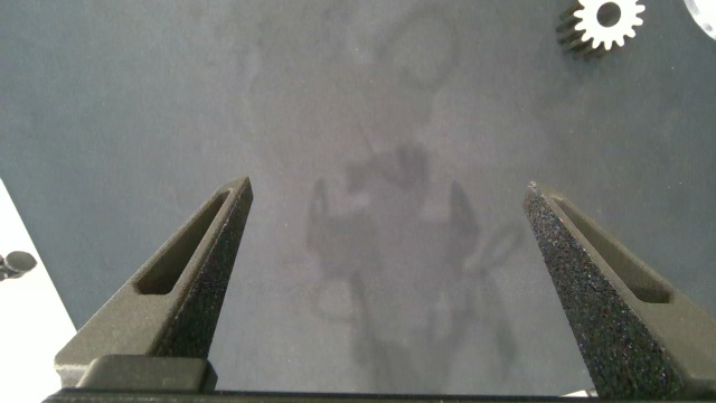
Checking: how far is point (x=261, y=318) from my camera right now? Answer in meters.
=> Around 0.303 m.
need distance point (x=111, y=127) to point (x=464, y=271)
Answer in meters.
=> Best guess: 0.300 m.
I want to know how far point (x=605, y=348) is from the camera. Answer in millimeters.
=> About 83 mm.
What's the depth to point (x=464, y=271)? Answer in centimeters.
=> 28.4 cm or so.
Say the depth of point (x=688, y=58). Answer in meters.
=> Depth: 0.251 m.
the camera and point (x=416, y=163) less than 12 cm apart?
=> No.
